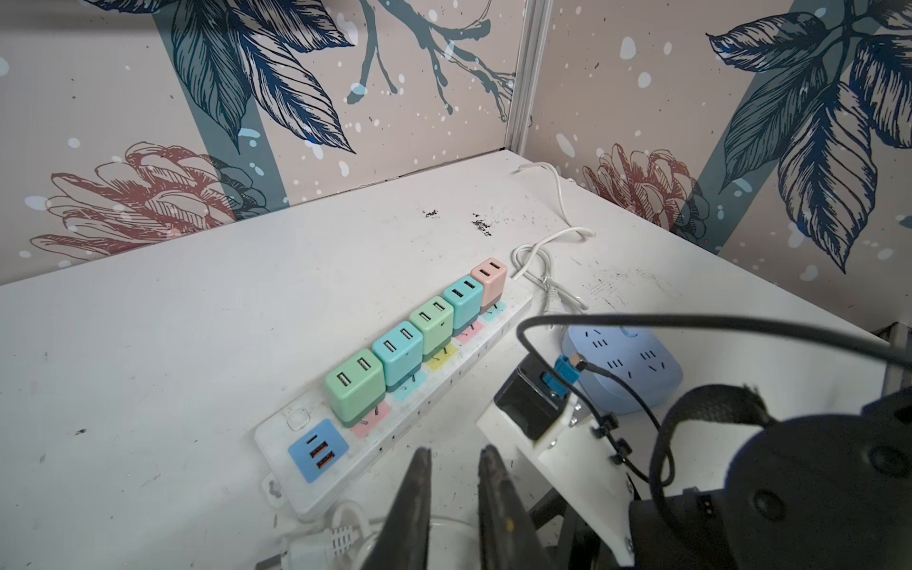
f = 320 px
Fingertips to the long power strip at (394,416), what's the distance? A rough figure will do.
7 inches
